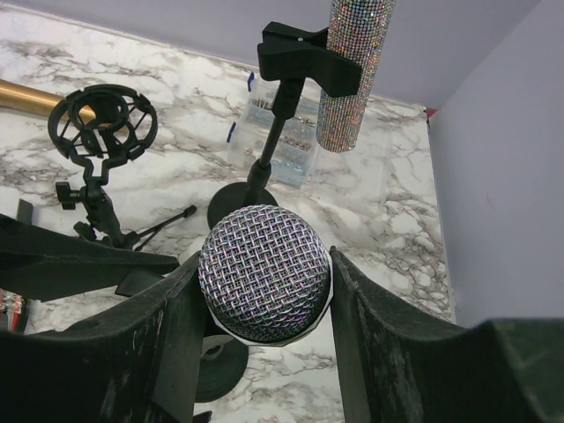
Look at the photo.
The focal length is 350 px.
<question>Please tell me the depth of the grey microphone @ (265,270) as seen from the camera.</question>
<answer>10.8 cm</answer>
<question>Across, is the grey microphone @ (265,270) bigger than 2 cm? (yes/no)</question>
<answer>yes</answer>
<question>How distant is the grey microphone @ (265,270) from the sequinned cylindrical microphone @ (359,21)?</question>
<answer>18.5 cm</answer>
